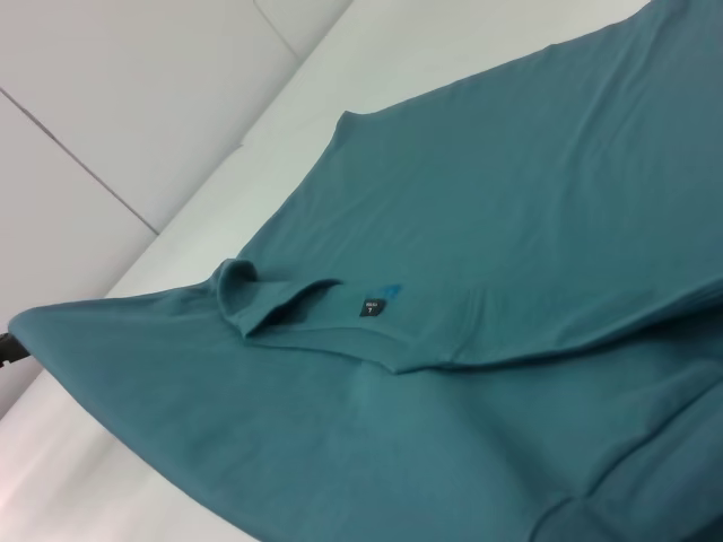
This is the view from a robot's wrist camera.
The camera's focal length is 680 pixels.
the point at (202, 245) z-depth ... 0.81 meters
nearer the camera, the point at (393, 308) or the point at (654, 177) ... the point at (654, 177)
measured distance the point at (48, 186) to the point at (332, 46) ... 0.48 meters
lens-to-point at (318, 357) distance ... 0.44 meters
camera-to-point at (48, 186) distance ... 0.90 meters
